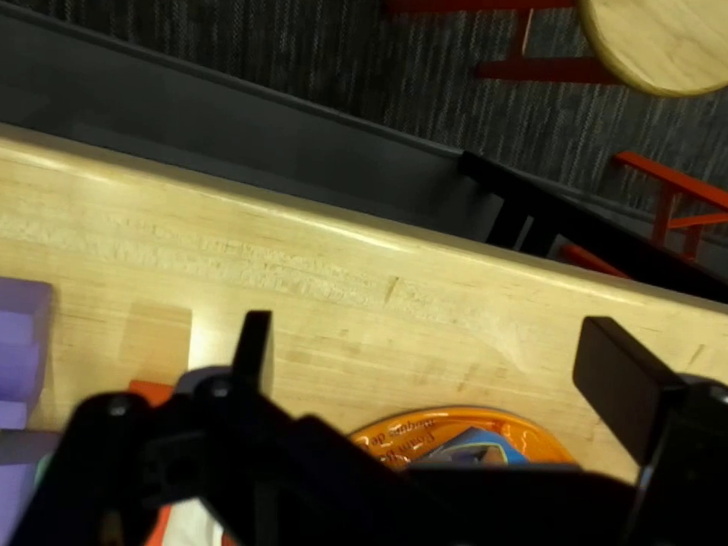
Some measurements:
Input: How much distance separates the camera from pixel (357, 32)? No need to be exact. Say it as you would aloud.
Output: one thousand two hundred seventeen millimetres
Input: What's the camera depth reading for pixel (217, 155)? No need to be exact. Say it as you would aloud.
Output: one thousand one hundred ninety-one millimetres
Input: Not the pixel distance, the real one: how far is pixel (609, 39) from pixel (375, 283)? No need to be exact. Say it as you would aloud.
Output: four hundred sixty-seven millimetres
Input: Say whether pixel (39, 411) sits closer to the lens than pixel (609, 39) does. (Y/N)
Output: Y
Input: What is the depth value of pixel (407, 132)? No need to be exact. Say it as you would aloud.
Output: one thousand three hundred thirty-one millimetres
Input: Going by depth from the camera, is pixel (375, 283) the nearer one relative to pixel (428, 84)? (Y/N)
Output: Y
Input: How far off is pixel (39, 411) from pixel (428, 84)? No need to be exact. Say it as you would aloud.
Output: one thousand one hundred forty-nine millimetres
